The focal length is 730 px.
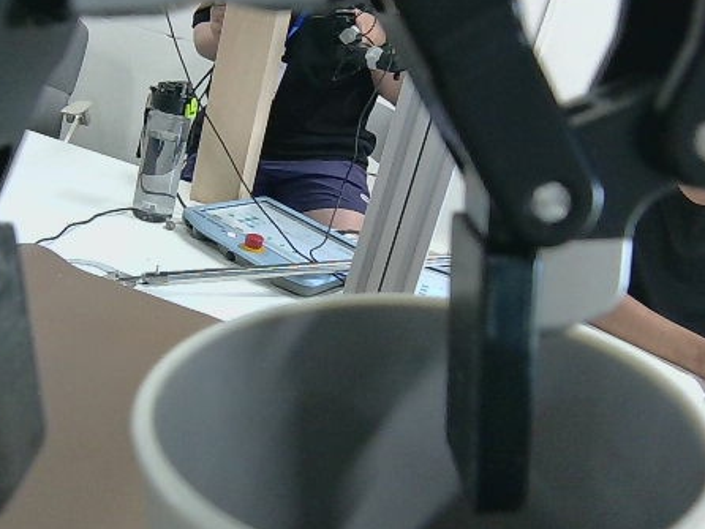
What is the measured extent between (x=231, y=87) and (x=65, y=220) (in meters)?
0.372

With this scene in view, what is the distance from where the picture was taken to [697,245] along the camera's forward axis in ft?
4.470

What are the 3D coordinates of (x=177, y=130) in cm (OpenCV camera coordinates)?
(-27.7, -21.3, 113.6)

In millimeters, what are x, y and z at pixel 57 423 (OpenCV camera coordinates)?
(-212, 115, 519)

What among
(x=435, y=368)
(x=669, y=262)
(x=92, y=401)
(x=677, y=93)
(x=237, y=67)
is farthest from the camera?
(x=669, y=262)

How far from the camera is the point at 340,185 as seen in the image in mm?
1549

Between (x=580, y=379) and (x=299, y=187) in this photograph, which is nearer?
(x=580, y=379)

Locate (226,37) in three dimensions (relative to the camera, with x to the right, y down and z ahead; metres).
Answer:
(-0.217, -0.395, 1.239)

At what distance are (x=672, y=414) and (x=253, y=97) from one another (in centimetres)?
120.8

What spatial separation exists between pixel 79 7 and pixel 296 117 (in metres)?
1.525

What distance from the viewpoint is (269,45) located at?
1.237 m

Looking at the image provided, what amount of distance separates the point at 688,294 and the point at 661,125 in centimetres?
140.8

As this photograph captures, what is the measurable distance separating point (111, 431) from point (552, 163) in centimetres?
50.0

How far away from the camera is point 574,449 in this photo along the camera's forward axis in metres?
0.138

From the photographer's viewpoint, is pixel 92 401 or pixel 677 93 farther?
pixel 92 401

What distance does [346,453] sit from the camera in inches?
5.92

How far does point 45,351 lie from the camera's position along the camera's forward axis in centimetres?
59.5

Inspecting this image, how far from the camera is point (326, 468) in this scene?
0.149 metres

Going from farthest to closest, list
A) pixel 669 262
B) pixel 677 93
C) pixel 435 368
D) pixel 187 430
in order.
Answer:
pixel 669 262
pixel 435 368
pixel 187 430
pixel 677 93

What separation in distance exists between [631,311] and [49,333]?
37.32 inches

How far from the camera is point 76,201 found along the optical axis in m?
1.184

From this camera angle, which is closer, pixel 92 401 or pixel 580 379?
pixel 580 379

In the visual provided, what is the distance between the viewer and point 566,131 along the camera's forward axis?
0.086 metres
